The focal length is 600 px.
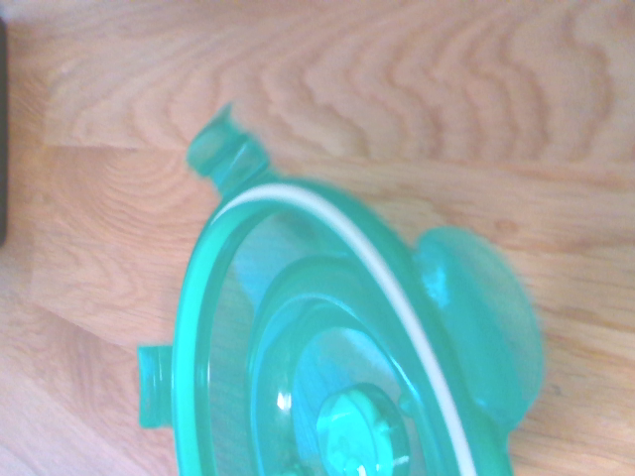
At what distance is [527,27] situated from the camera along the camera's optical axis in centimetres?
13.9

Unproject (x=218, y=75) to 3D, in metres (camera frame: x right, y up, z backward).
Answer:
(-0.036, 0.057, -0.220)

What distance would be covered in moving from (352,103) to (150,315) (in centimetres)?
13.6

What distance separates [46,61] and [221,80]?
0.518ft

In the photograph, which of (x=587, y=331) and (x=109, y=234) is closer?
(x=587, y=331)

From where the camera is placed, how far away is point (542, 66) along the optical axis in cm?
13.6

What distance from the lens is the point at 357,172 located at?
0.17 m

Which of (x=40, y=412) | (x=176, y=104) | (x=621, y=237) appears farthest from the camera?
(x=40, y=412)

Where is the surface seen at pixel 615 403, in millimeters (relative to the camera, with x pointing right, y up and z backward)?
(62, -36, -128)

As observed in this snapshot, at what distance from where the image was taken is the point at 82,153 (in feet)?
0.97

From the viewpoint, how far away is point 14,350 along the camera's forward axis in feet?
1.18

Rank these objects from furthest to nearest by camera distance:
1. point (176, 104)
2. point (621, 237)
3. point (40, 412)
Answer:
point (40, 412)
point (176, 104)
point (621, 237)

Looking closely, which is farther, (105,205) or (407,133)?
(105,205)

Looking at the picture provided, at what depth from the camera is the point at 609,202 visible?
0.13 meters

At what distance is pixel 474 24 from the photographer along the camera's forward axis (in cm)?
14.8

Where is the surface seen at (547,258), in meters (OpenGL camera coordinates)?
(0.052, -0.006, -0.137)

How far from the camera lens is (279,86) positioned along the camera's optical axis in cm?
19.8

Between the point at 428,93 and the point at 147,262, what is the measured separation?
15.0 cm

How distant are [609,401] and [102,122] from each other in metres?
0.24

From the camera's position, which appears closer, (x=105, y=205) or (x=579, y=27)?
(x=579, y=27)

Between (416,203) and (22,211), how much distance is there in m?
0.27

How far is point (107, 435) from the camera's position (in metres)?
0.28
